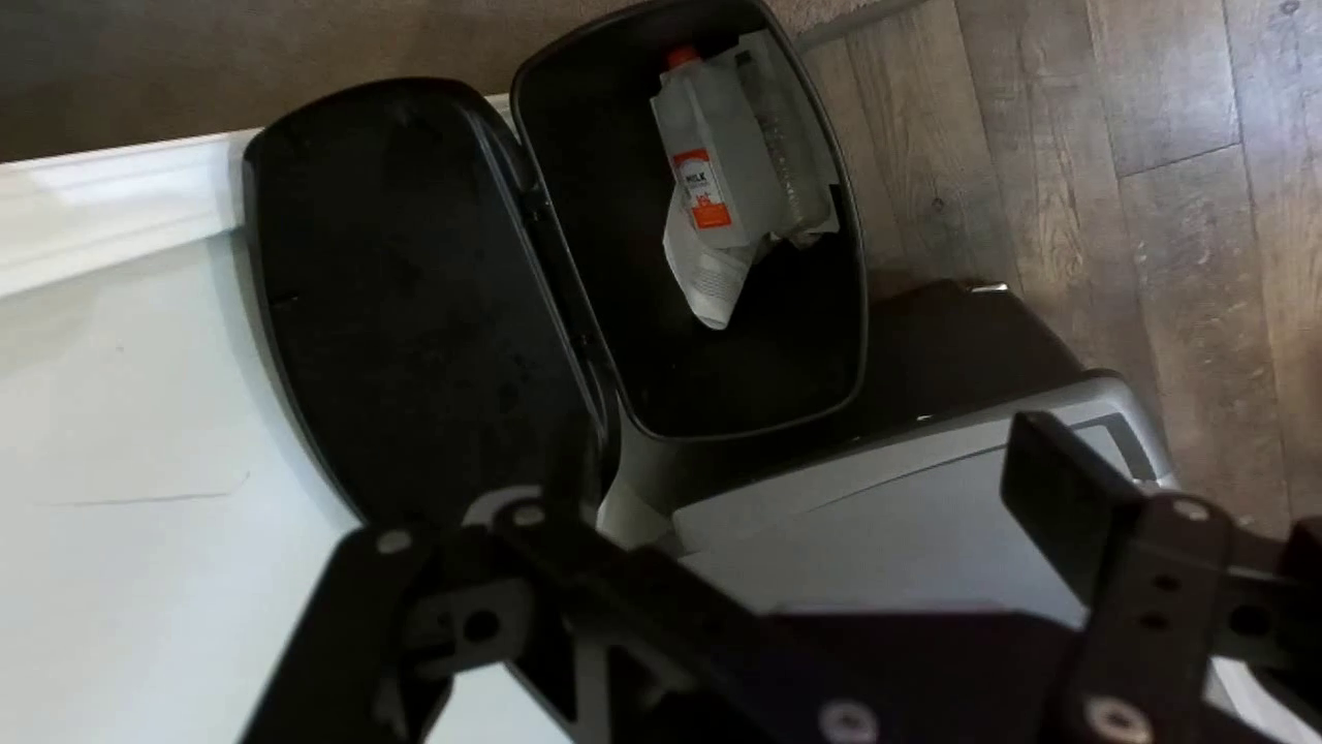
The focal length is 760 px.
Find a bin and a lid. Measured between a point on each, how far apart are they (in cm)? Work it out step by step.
Bin: at (475, 308), depth ≈ 66.1 cm
Lid: at (442, 385), depth ≈ 61.9 cm
Offset across the image ≈ 6.9 cm
Depth offset = 66.1 − 61.9 = 4.2 cm
Straight-line distance = √(offset across the image² + depth offset²) = √(6.9² + 4.2²) = 8.1 cm
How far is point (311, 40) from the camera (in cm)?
132.3
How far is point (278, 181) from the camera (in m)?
0.49
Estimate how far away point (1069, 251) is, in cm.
115.0
